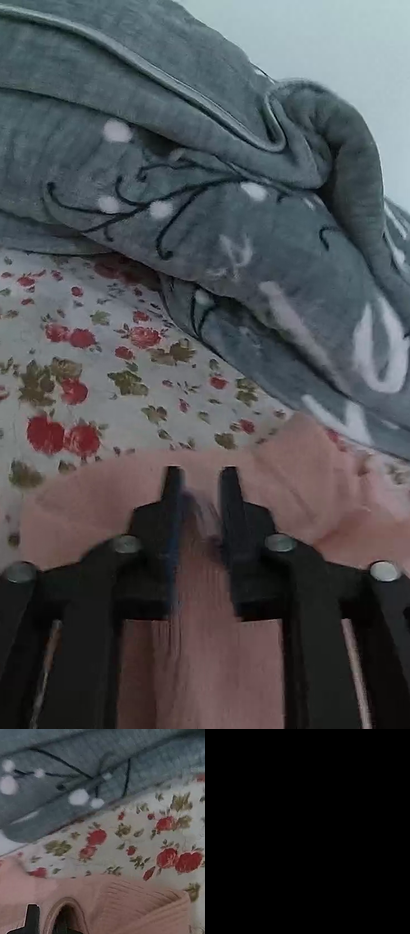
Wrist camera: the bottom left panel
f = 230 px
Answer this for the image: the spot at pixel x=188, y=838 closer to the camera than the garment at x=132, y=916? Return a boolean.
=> False
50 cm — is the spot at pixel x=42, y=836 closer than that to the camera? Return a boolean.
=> True
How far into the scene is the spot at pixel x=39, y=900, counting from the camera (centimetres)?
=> 19.3 cm.
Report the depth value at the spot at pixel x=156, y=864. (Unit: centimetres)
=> 18.6 cm.
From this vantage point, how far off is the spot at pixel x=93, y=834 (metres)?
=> 0.234 m.
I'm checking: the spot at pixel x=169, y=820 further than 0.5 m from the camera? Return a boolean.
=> False
